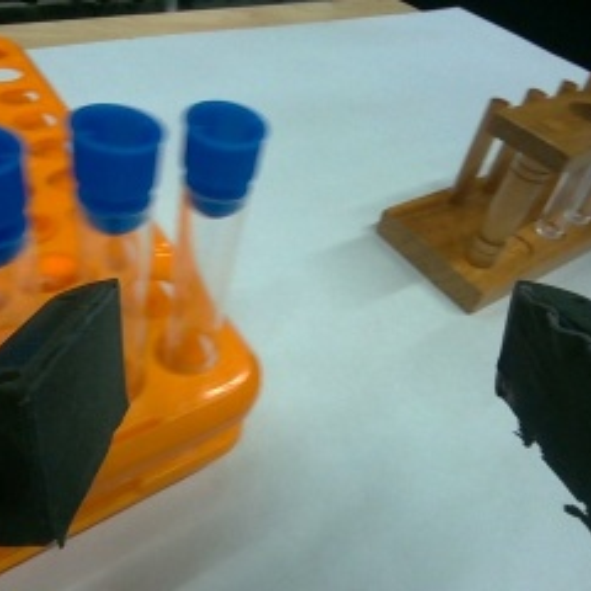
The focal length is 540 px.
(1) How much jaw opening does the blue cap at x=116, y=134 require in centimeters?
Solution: 1.4 centimeters
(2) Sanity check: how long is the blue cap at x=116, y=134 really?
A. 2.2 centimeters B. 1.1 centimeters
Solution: A. 2.2 centimeters
